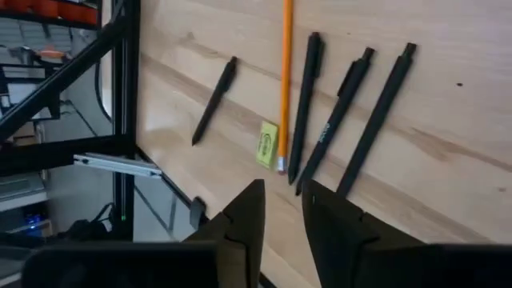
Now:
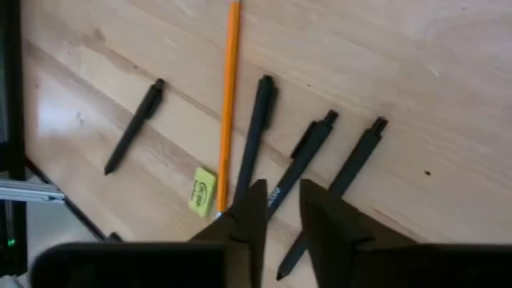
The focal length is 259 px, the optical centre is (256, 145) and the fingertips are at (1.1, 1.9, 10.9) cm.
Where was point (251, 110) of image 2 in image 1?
[303, 65]
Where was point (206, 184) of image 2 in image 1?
[270, 134]
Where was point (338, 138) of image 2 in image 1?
[375, 71]
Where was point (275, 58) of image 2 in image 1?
[321, 19]
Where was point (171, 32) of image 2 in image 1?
[242, 19]
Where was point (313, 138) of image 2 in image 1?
[354, 75]
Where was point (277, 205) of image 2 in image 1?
[327, 140]
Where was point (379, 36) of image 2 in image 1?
out of view
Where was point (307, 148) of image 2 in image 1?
[349, 85]
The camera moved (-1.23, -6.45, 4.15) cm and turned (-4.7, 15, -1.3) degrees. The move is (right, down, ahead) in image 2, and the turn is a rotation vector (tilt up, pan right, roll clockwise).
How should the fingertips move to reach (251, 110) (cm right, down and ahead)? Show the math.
In image 1: (303, 65)
Lens distortion: small
Corrected for the turn = (303, 65) rotated by (4.7, -15, 1.3) degrees = (237, 43)
Parallax in y = 43 - 110 = -67 px
Pixels from centre = 43 - 145 = -102 px
Depth = (focal length × move down - pixels from centre × move ahead) / parallax = (259 × (-6.45) - (-102) × 4.15) / (-67) = (-1670.55 - (-423.3)) / (-67) = -1247.25 / (-67) = 18.6 cm
Right of the camera = (x - centre x) × depth / focal length = (251 - 256) × 18.6 / 259 = -0.4 cm
Down from the camera = (y - centre y) × depth / focal length = (110 - 145) × 18.6 / 259 = -2.5 cm
Offset = (right, down, depth) - fingertips = (-0.4, -2.5, 18.6) - (1.1, 1.9, 10.9) = (-1.5, -4.4, 7.7) cm
Between the fingers? no
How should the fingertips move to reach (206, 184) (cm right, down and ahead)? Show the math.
In image 1: (270, 134)
Lens distortion: small
Corrected for the turn = (270, 134) rotated by (4.7, -15, 1.3) degrees = (202, 112)
Parallax in y = 112 - 184 = -72 px
Pixels from centre = 112 - 145 = -33 px
Depth = (focal length × move down - pixels from centre × move ahead) / parallax = (259 × (-6.45) - (-33) × 4.15) / (-72) = (-1670.55 - (-136.95)) / (-72) = -1533.6 / (-72) = 21.3 cm
Right of the camera = (x - centre x) × depth / focal length = (206 - 256) × 21.3 / 259 = -4.1 cm
Down from the camera = (y - centre y) × depth / focal length = (184 - 145) × 21.3 / 259 = 3.2 cm
Offset = (right, down, depth) - fingertips = (-4.1, 3.2, 21.3) - (1.1, 1.9, 10.9) = (-5.2, 1.3, 10.4) cm
Between the fingers? no
